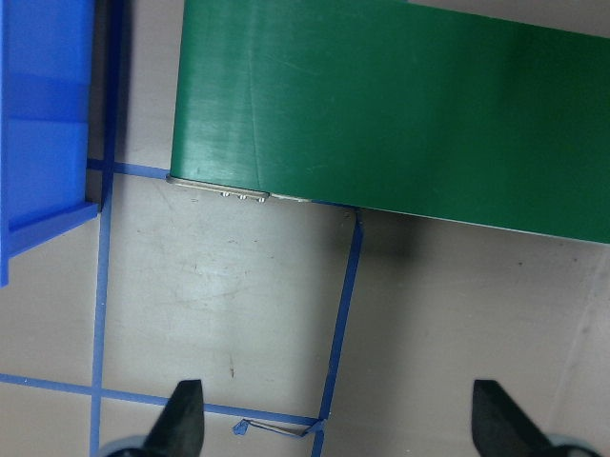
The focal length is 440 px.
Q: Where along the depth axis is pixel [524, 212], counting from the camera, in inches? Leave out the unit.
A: 13.5
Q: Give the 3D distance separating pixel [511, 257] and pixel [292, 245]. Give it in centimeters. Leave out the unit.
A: 21.3
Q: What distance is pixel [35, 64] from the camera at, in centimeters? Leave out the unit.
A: 30.3
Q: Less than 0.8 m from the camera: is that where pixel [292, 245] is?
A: Yes
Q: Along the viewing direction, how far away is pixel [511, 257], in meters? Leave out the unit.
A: 0.428
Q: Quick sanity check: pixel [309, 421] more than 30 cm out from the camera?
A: Yes
